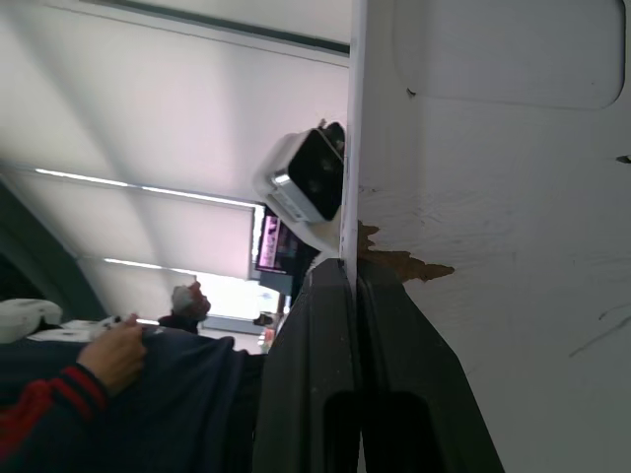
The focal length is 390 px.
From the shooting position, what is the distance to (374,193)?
11.9 cm

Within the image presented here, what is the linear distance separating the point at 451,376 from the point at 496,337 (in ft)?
0.209

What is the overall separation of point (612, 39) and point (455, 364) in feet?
0.496

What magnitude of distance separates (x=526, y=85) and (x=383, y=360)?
0.394 feet

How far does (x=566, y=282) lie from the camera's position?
0.393 ft

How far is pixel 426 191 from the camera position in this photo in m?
0.121

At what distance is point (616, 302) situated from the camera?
0.387 feet

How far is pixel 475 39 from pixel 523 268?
0.080 meters

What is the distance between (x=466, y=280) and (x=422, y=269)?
0.55 inches

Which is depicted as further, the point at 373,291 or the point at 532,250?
the point at 532,250

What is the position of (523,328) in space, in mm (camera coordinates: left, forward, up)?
(-65, 118, -28)

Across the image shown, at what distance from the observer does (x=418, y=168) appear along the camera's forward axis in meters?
0.122

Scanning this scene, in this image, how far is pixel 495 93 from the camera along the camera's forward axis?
132 millimetres

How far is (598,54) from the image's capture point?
14.2cm

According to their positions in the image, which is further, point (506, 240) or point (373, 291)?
point (506, 240)

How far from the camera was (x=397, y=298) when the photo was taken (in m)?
0.076

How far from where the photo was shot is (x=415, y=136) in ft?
0.407

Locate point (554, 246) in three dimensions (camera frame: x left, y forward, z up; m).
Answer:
(-0.077, 0.122, -0.003)

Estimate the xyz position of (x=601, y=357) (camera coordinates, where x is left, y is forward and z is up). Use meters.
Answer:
(-0.088, 0.116, -0.037)
